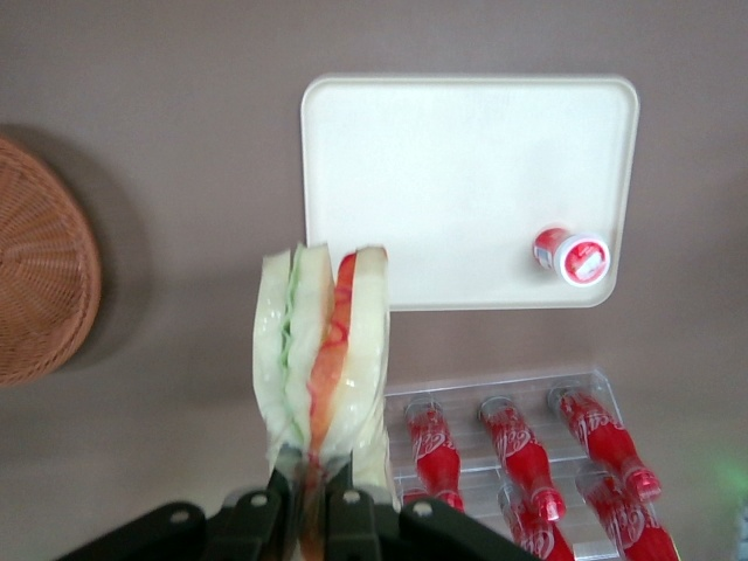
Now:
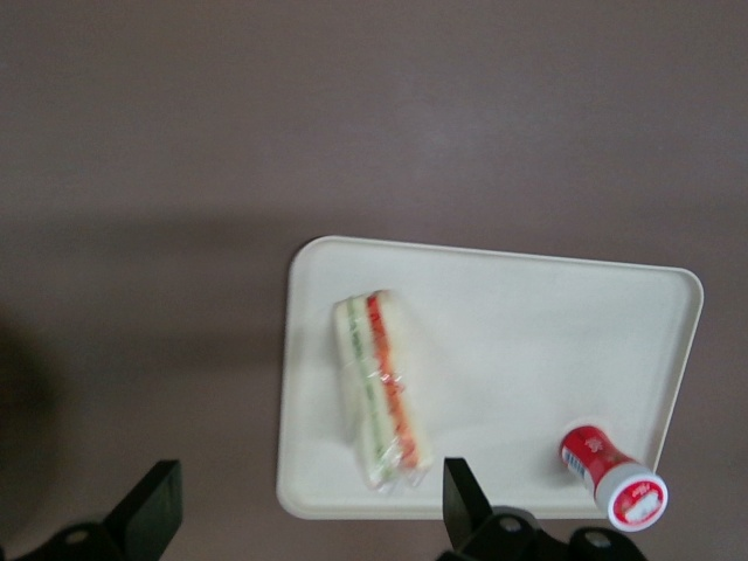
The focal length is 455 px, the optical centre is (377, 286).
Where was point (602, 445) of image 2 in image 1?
[562, 234]
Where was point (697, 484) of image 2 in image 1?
[658, 275]
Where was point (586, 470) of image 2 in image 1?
[549, 252]
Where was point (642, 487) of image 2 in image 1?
[586, 248]
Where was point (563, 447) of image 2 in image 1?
[535, 245]
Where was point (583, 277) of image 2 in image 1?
[532, 95]
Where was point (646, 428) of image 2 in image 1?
[606, 226]
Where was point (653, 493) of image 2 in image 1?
[597, 253]
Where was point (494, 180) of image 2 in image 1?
[448, 20]
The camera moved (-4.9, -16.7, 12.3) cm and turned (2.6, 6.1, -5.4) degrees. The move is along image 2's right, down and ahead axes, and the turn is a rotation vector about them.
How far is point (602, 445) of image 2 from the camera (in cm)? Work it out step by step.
Same point in image 1: (562, 234)
Lens distortion: small
With the camera's turn undone = (562, 234) rotated by (-2.6, -6.1, 5.4) degrees = (510, 271)
Disparity in y = 271 - 445 = -174 px
Pixels from centre = 271 - 286 = -15 px
Depth = (focal length · move down - pixels from centre · move ahead) / disparity = (455 · (-16.7) - (-15) · 12.3) / (-174) = (-7598.5 - (-184.5)) / (-174) = -7414 / (-174) = 42.6 cm
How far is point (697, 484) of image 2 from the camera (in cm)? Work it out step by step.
Same point in image 1: (658, 275)
Lens distortion: small
With the camera's turn undone = (658, 275) rotated by (-2.6, -6.1, 5.4) degrees = (594, 319)
Disparity in y = 319 - 484 = -165 px
Pixels from centre = 319 - 286 = 33 px
Depth = (focal length · move down - pixels from centre · move ahead) / disparity = (455 · (-16.7) - 33 · 12.3) / (-165) = (-7598.5 - 405.9) / (-165) = -8004.4 / (-165) = 48.5 cm
